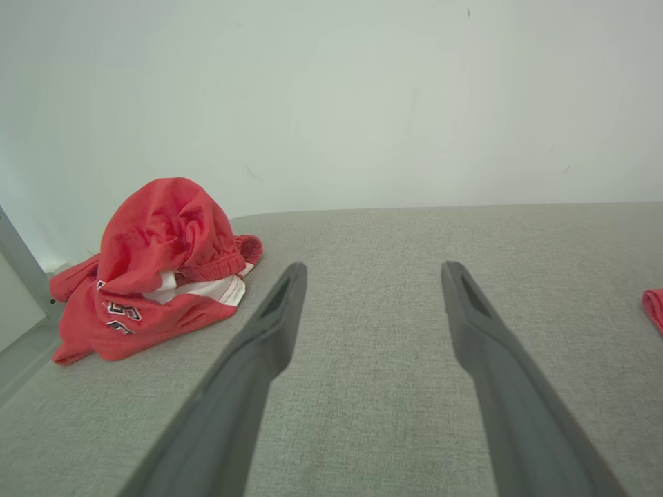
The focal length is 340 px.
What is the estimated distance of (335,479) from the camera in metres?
0.179

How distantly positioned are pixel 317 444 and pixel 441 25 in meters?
0.585

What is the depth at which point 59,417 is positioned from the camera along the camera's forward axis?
257mm

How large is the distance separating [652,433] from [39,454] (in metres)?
0.387

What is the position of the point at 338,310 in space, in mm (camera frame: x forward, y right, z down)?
(287, 7, 54)

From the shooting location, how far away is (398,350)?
24.1 centimetres

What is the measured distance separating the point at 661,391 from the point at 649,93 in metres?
0.544

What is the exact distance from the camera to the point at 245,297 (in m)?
0.334

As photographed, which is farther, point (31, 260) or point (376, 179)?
point (31, 260)

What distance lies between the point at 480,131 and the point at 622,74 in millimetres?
228

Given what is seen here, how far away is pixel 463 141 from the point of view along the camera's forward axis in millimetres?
575

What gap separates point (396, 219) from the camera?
438mm

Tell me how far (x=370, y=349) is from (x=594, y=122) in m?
0.565

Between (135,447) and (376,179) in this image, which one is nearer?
(135,447)

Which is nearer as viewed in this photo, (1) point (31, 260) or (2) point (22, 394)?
(2) point (22, 394)

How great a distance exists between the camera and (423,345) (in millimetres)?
239

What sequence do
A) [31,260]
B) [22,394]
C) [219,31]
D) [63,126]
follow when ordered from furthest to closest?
[31,260] → [63,126] → [219,31] → [22,394]

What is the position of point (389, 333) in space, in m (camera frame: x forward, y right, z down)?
(0.256, 0.045, 0.066)

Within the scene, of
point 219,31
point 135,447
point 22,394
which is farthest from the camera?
point 219,31

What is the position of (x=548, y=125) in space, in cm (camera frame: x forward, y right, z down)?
(53.1, 36.5, -20.9)

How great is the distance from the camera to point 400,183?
0.634m

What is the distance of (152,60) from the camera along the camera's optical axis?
2.090ft

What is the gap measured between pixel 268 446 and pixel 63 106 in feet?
2.683
